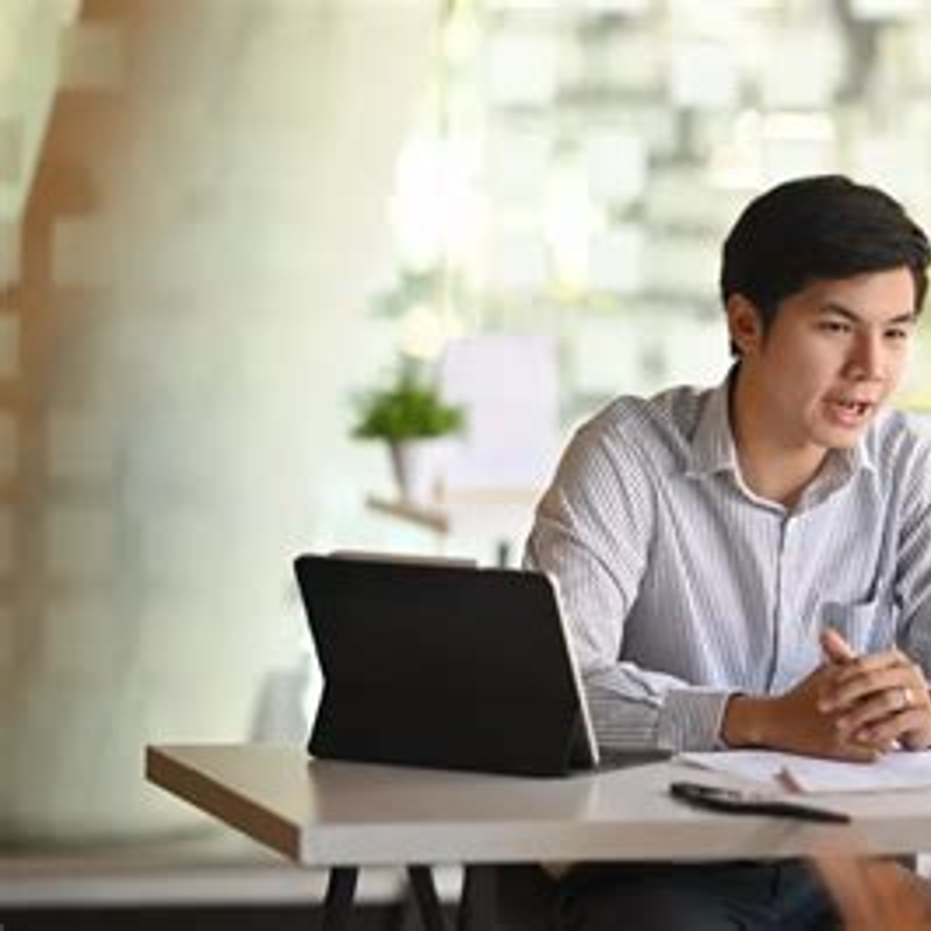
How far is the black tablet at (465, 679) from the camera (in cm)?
461.5
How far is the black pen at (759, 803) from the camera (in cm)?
433.9
